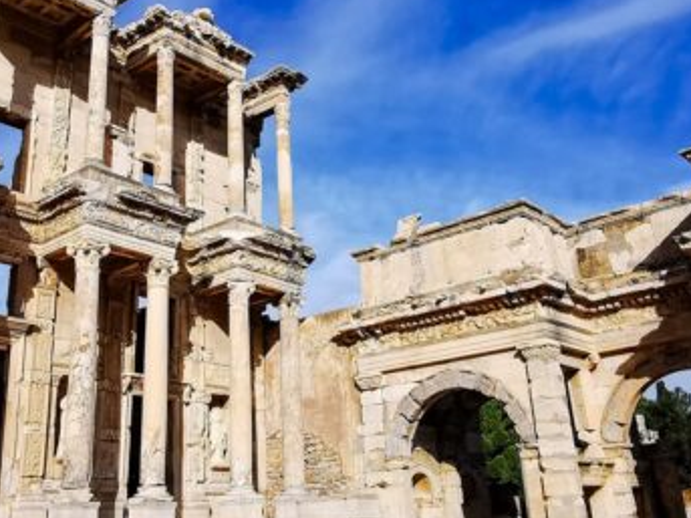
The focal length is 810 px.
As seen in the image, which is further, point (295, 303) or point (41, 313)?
point (295, 303)

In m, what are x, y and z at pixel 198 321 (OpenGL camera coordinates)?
(-3.75, -1.53, -20.41)

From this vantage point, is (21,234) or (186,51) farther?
(186,51)

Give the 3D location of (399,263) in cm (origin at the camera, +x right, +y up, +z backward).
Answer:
(127, -5, -2014)

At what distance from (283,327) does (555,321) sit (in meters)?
6.47

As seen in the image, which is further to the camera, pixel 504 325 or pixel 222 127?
pixel 222 127

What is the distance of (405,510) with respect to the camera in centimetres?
1893

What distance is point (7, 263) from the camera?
16969 millimetres

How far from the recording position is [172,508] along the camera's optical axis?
53.1 ft

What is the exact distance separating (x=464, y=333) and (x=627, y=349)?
3.36 metres

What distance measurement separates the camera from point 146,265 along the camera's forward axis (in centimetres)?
1773

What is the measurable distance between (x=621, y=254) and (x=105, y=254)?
11.3 m

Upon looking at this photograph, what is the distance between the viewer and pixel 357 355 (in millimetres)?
20172

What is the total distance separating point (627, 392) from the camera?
1779 cm

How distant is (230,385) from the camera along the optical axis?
19.7 m

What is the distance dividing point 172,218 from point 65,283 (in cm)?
275

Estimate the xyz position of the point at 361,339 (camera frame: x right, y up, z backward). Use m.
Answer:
(0.33, -1.92, -20.12)

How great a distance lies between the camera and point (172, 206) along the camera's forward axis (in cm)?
1771

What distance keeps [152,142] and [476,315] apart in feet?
31.7

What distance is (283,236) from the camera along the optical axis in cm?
2019

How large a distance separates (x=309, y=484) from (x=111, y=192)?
9.75 metres
